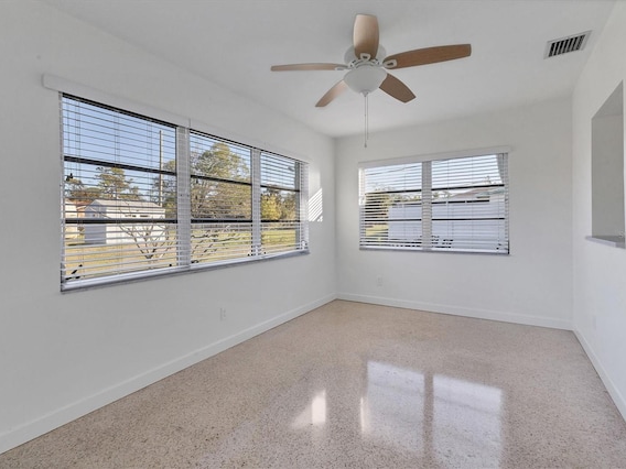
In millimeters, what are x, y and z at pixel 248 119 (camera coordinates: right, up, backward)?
(-697, 1241, -3574)

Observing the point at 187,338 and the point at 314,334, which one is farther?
the point at 314,334

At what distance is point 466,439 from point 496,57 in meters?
2.83

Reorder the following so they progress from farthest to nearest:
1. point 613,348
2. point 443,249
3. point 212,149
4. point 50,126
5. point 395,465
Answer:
1. point 443,249
2. point 212,149
3. point 613,348
4. point 50,126
5. point 395,465

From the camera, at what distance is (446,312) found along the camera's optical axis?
14.8ft

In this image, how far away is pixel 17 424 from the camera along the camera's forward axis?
6.13ft

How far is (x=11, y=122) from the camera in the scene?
187 cm

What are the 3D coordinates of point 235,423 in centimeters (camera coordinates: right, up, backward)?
(-49, -118, -208)

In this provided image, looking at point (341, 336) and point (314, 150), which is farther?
point (314, 150)

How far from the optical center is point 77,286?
2.16 metres

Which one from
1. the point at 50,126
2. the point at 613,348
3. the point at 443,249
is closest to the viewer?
the point at 50,126

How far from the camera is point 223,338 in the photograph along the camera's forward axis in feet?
10.7

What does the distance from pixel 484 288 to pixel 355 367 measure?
2324 mm

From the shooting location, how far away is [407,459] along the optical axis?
1.77 metres

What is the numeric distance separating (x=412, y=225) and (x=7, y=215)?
4.30m

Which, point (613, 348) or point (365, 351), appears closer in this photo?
point (613, 348)

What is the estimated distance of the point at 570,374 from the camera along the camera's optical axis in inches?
108

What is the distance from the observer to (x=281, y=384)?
2.57 metres

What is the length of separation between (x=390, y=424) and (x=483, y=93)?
329 centimetres

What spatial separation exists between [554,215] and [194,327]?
4.07 m

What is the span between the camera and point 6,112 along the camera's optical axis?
185cm

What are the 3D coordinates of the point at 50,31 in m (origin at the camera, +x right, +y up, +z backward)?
(-1.63, 1.26, -2.03)

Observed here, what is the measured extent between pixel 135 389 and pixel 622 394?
11.0 feet
